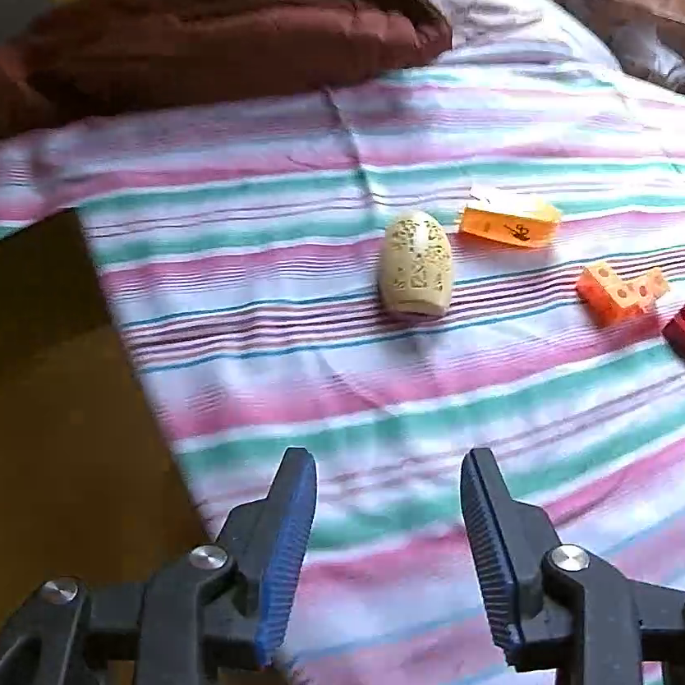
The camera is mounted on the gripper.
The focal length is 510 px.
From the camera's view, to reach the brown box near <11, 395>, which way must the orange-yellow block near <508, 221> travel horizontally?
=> Left.
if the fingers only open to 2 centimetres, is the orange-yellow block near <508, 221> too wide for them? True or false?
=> True.
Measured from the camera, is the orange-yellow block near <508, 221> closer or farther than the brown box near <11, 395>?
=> Farther.
